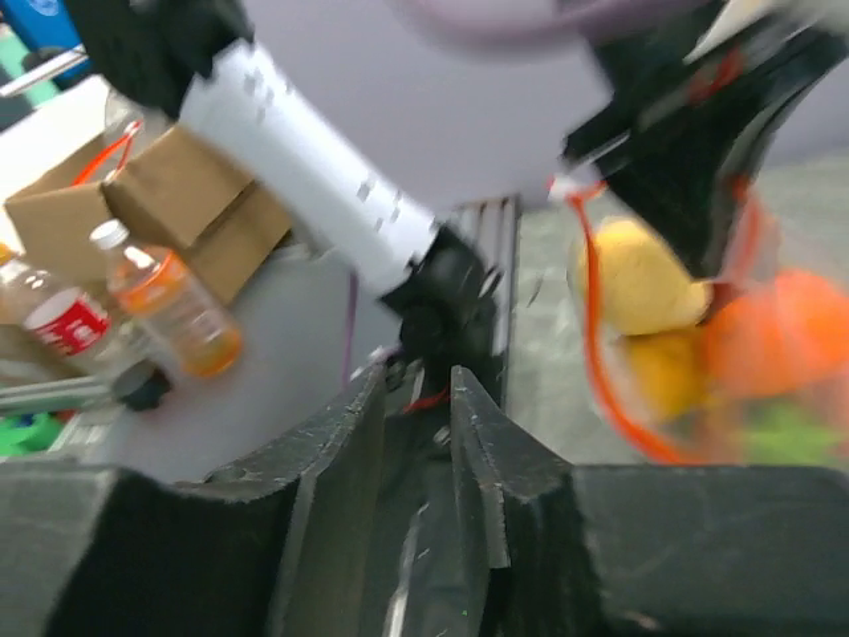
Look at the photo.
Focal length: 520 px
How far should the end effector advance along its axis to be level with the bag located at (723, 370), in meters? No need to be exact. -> 0.09
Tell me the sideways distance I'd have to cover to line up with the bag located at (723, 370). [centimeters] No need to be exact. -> right 18
